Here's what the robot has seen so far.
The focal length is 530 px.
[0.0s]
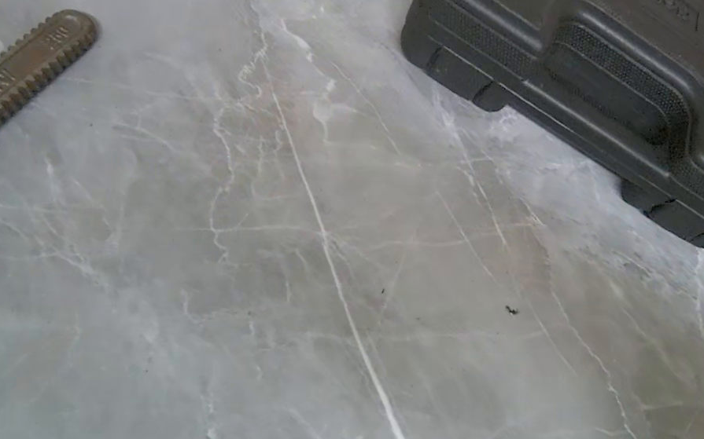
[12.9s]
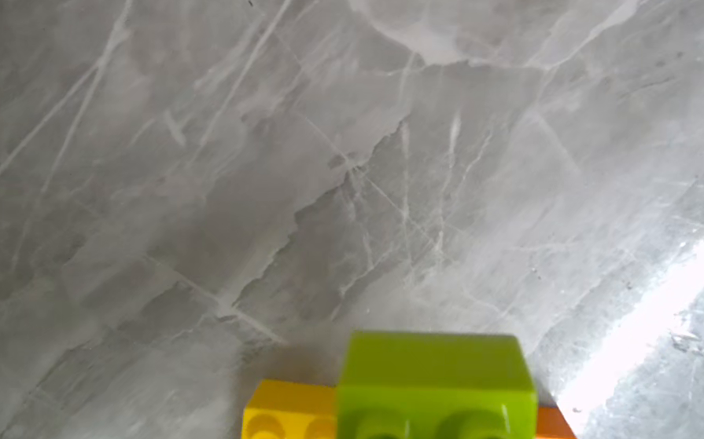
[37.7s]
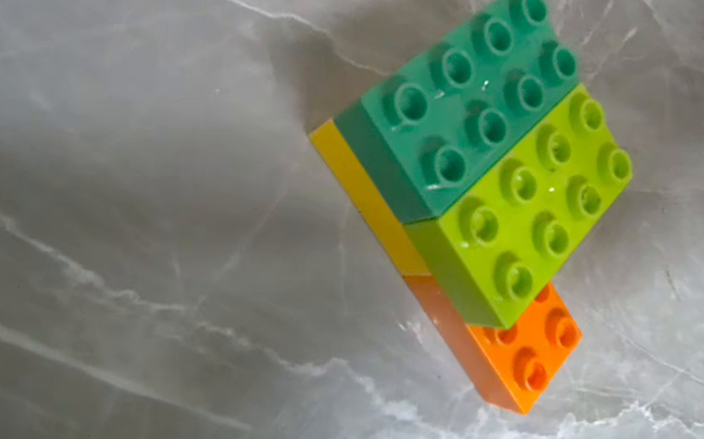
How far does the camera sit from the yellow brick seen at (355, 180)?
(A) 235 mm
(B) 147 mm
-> (B)
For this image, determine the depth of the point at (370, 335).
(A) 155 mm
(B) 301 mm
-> (A)
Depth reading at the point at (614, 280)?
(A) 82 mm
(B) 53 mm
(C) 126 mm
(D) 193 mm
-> (D)
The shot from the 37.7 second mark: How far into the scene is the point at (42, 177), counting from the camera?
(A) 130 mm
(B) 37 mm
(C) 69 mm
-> (A)
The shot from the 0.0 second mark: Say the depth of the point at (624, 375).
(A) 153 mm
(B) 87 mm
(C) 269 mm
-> (C)
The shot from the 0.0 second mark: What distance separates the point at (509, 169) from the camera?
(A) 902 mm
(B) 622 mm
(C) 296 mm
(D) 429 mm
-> (C)
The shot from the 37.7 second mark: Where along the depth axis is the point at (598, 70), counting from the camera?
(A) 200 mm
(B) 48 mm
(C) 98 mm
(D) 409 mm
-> (A)
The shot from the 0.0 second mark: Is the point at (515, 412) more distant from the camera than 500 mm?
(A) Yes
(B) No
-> (B)
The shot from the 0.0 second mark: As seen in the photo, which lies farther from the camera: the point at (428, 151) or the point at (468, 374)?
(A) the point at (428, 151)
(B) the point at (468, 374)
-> (A)
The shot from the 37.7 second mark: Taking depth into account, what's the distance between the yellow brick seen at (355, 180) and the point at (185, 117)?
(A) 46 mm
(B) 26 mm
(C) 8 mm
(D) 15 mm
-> (A)
